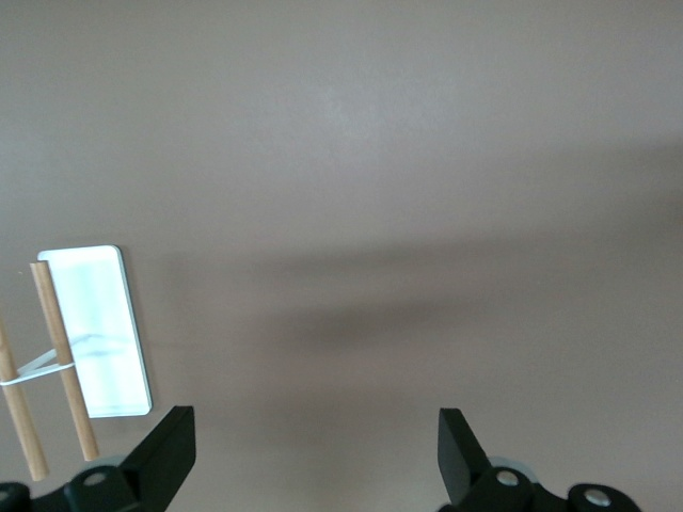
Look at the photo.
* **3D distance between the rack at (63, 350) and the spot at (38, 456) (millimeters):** 122
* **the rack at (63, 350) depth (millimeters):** 451
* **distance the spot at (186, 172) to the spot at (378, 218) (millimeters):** 243
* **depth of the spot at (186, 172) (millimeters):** 508
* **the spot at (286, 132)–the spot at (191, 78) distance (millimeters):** 127
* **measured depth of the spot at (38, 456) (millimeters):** 456
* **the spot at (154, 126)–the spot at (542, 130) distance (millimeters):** 460
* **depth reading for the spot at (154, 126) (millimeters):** 497
